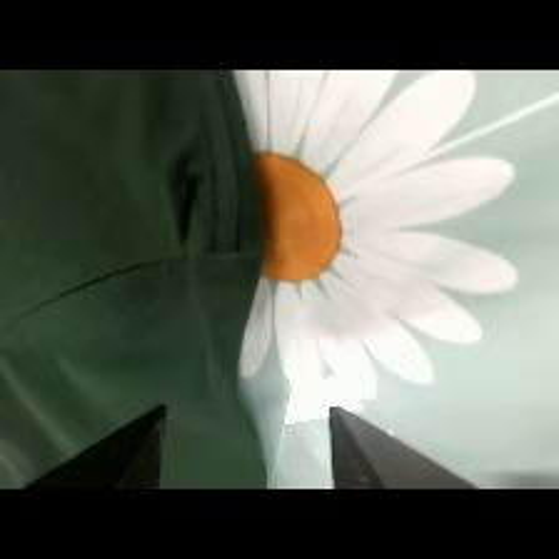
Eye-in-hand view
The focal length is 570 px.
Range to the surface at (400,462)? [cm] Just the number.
14.5
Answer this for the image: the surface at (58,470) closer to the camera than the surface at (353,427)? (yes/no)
Yes
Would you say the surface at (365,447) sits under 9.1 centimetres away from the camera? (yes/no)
No
